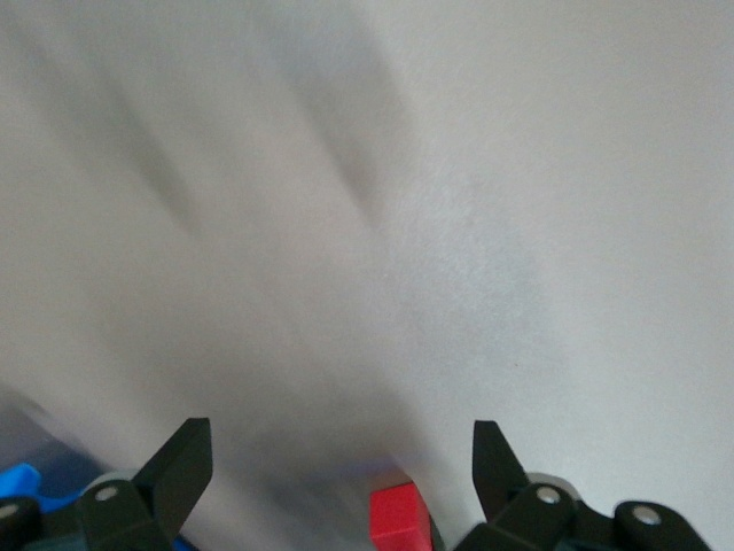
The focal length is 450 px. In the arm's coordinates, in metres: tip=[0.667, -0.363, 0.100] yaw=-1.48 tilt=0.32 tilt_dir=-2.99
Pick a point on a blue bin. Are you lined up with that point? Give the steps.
Blue bin: pixel (29, 482)
Going straight down, the gripper lands at: (348, 327)
Offset right in the picture: about -0.181 m
Offset up in the picture: about -0.075 m
Picture right, in the arm's axes = (cos(yaw), sin(yaw)) = (cos(-1.48), sin(-1.48)) = (0.091, -0.996)
Picture up, in the arm's axes = (-sin(yaw), cos(yaw)) = (0.996, 0.091)
Move = offset right * picture right + offset up * picture up = -0.181 * (0.091, -0.996) + (-0.075) * (0.996, 0.091) = (-0.091, 0.173) m
New position = tip + move = (0.667, -0.363) + (-0.091, 0.173) = (0.576, -0.190) m
Distance to move = sqrt((-0.091)^2 + 0.173^2) = 0.195 m
Lined up (within 0.02 m)? 0.195 >= 0.02, so no
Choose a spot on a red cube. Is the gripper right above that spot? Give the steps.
Red cube: pixel (400, 514)
Going straight down, the gripper lands at: (348, 327)
Offset right in the picture: about 0.028 m
Offset up in the picture: about -0.129 m
Picture right, in the arm's axes = (cos(yaw), sin(yaw)) = (cos(-1.48), sin(-1.48)) = (0.091, -0.996)
Picture up, in the arm's axes = (-sin(yaw), cos(yaw)) = (0.996, 0.091)
Move = offset right * picture right + offset up * picture up = 0.028 * (0.091, -0.996) + (-0.129) * (0.996, 0.091) = (-0.126, -0.040) m
New position = tip + move = (0.667, -0.363) + (-0.126, -0.040) = (0.541, -0.403) m
Distance to move = sqrt((-0.126)^2 + (-0.040)^2) = 0.132 m
Lined up (within 0.02 m)? 0.132 >= 0.02, so no
